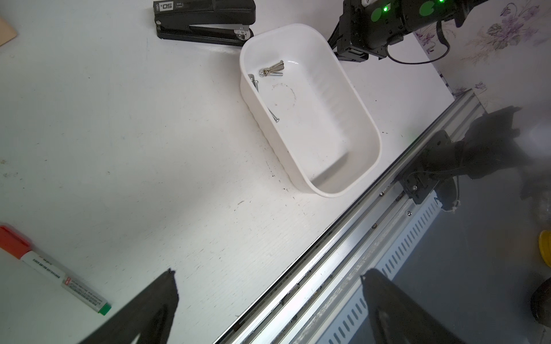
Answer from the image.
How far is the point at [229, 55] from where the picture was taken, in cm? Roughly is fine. Approximately 33 centimeters.
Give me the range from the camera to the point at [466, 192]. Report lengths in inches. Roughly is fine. Approximately 18 inches.
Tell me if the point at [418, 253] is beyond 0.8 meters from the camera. Nope.
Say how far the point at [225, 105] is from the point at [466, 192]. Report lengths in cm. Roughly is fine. Approximately 58 centimeters.
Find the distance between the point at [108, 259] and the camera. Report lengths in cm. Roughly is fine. Approximately 23 centimeters.
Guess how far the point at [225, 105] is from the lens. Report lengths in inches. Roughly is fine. Approximately 12 inches.
